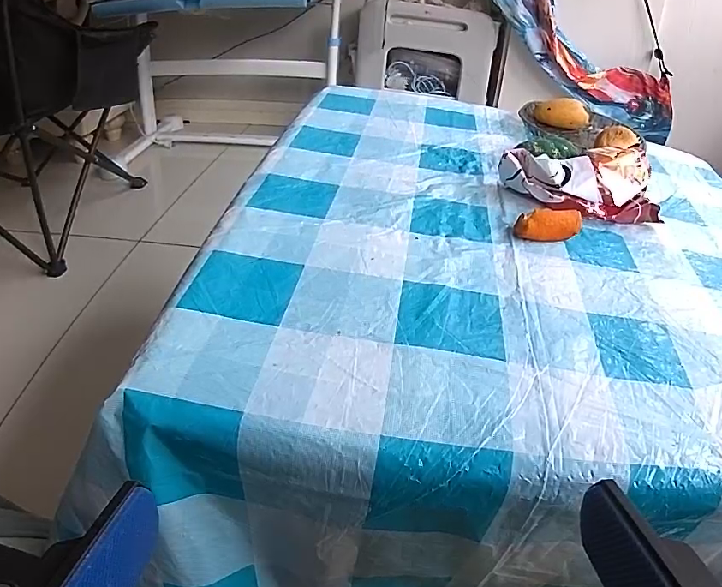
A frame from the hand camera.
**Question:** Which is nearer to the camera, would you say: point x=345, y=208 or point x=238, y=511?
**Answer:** point x=238, y=511

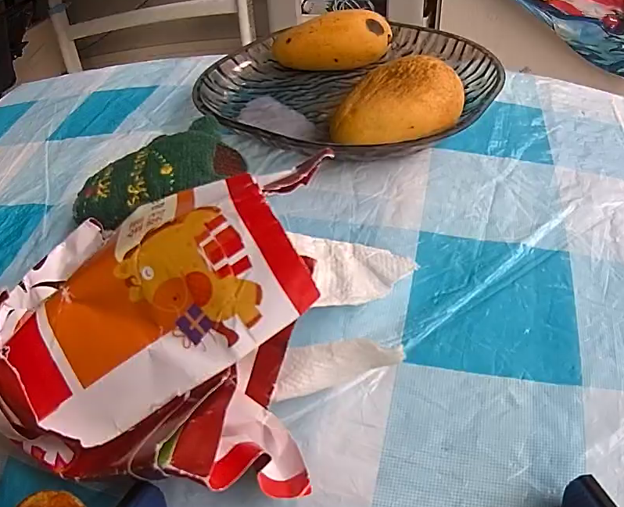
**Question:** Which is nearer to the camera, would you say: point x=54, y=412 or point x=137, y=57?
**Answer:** point x=54, y=412

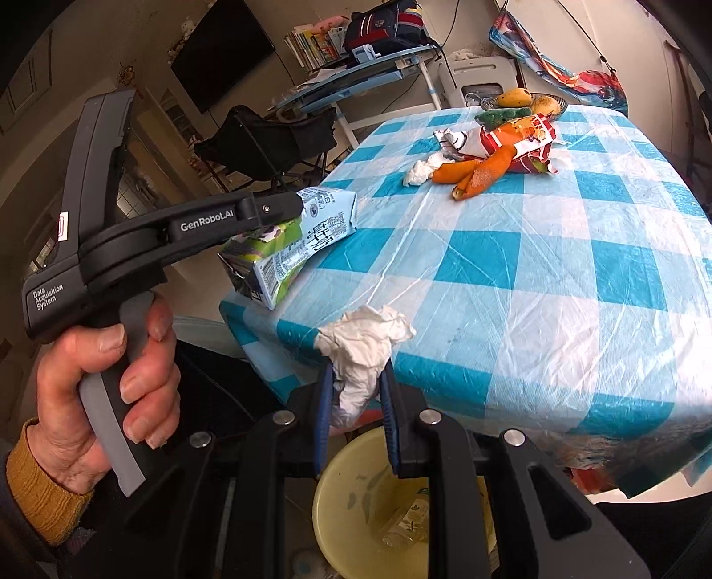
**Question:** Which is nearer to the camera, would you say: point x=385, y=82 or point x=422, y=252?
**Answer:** point x=422, y=252

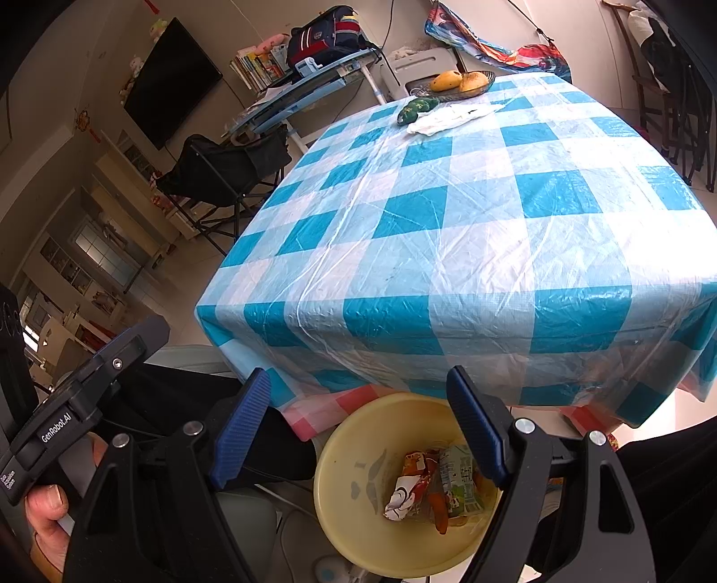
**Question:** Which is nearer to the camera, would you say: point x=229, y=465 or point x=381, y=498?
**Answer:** point x=229, y=465

